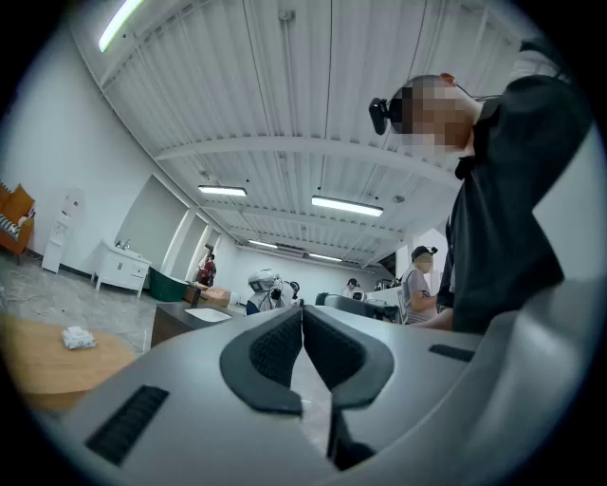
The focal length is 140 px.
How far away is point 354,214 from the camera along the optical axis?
3.00 m

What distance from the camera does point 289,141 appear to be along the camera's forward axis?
5.261ft

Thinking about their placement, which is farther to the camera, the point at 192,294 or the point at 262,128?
the point at 192,294

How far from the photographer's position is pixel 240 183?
9.087 ft

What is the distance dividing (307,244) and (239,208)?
2473mm

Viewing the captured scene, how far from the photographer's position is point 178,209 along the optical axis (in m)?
3.26

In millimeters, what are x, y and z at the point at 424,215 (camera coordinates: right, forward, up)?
(2468, 2346, 471)

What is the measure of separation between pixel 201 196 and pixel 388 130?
14.886 feet

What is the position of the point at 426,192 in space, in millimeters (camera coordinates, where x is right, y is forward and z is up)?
(2041, 1846, 773)

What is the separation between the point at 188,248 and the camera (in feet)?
12.70

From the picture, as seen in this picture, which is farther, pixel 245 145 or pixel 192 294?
pixel 192 294

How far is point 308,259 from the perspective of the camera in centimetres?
514.5

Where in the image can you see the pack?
[79, 337]

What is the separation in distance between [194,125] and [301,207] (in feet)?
8.26

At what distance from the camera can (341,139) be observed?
1529 mm

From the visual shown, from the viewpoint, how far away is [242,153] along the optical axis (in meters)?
2.02

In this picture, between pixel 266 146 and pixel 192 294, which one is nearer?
pixel 266 146

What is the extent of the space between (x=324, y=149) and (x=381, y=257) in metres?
3.84
